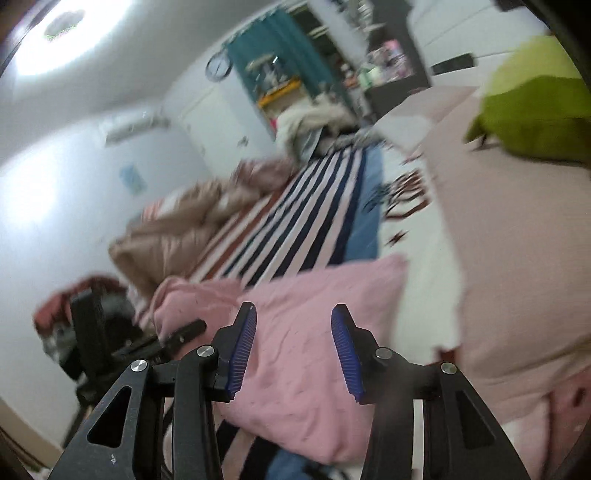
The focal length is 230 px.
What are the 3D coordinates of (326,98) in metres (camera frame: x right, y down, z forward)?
(0.433, -1.783, 2.200)

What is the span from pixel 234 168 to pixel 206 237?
269.2 cm

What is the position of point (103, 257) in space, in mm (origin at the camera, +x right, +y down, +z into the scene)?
(-1971, 60, 1831)

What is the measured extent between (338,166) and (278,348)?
0.86 m

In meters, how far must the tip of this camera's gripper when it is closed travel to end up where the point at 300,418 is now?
0.14

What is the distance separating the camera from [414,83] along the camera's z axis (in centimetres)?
89.5

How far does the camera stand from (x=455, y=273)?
22.8cm

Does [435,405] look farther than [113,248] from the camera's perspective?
No

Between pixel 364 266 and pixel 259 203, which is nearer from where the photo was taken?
pixel 364 266

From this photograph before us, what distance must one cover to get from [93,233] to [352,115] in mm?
2829

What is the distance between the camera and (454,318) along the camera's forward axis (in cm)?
18.8

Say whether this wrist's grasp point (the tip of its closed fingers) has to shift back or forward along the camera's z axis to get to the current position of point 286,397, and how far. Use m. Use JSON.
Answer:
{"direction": "forward", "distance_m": 0.079}

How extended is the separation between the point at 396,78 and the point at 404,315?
151.2cm

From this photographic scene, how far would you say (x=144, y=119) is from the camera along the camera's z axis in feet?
7.70

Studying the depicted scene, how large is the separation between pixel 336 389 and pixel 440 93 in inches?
39.67

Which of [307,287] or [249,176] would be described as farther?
[249,176]

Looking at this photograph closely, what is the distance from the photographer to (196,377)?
0.07m

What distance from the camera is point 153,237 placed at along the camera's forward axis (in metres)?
0.79

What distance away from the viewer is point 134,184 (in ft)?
7.57

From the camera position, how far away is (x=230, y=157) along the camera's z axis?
3.25 metres

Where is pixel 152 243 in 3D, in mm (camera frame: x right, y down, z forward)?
(-524, -32, 763)

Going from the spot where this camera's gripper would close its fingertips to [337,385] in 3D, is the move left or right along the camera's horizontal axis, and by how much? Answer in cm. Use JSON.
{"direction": "right", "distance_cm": 4.7}

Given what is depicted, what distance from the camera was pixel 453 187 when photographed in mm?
276

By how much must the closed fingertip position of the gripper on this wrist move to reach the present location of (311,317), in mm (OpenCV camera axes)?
(29, 53, 171)

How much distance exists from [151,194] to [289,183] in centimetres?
230.4

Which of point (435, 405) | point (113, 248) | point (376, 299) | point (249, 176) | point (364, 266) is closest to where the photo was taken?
point (435, 405)

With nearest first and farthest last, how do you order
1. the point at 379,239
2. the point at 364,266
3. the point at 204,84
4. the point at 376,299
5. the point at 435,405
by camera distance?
the point at 435,405, the point at 376,299, the point at 364,266, the point at 379,239, the point at 204,84
